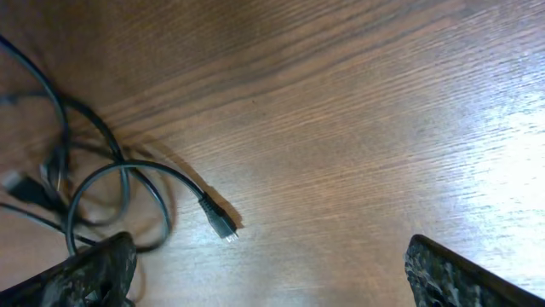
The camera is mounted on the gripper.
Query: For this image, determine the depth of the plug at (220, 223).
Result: 0.230 meters
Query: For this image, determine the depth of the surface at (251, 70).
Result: 0.171 meters
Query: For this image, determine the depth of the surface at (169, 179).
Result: 0.229 meters
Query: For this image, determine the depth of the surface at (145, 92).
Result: 0.195 meters
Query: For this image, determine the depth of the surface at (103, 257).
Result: 0.077 meters
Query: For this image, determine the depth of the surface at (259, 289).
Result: 0.270 meters
